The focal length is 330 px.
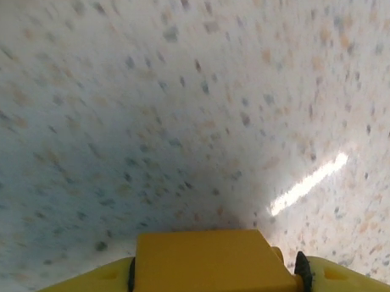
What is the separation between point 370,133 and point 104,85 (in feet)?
0.292

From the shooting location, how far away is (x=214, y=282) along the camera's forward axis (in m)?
0.075

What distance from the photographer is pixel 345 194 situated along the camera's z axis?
4.50 inches

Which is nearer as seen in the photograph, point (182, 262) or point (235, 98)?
point (182, 262)

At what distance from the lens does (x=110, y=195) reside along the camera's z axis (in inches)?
4.18

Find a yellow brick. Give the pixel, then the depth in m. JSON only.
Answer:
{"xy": [199, 284], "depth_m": 0.075}

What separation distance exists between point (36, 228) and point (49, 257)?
1.1cm

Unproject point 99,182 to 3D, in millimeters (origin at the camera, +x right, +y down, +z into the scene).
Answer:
(-30, 11, 105)

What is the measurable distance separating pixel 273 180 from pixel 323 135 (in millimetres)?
23

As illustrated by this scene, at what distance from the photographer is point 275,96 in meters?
0.105

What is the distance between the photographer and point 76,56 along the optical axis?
0.098 m

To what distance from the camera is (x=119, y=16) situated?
0.097 metres

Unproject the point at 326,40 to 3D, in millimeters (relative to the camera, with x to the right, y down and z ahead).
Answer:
(42, -34, 104)

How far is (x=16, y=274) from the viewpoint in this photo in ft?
0.354

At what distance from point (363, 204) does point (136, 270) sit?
0.276ft

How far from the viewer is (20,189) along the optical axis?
0.338 ft
